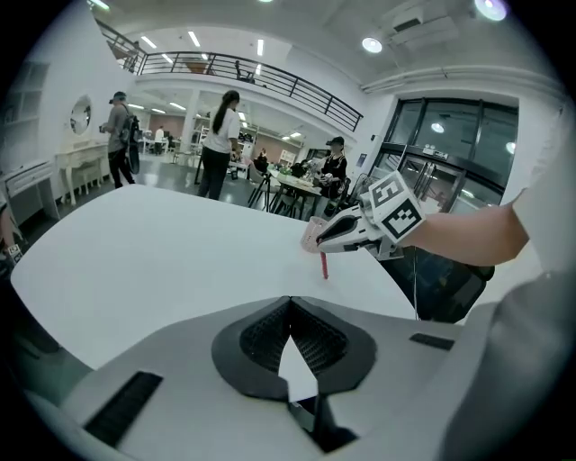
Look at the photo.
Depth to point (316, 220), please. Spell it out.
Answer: forty-seven centimetres
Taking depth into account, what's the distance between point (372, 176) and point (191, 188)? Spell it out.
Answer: four hundred eighty-three centimetres
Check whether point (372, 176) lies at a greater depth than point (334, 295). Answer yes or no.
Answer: yes
